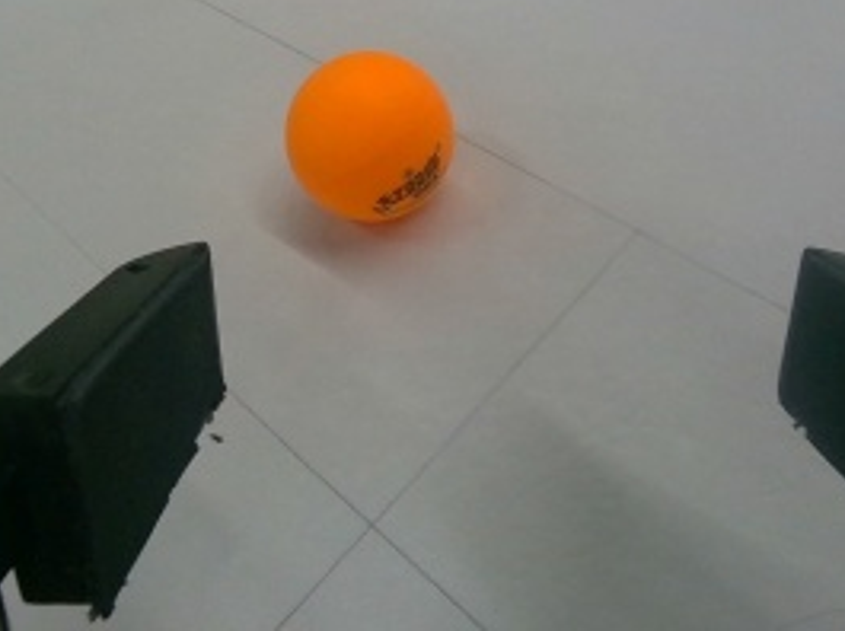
Test: the orange ball seen at <368, 116> width greater than 0.02 meters? Yes or no?
Answer:
Yes
distance from camera to the orange ball seen at <368, 116>? Give it in m.
Answer:
0.151
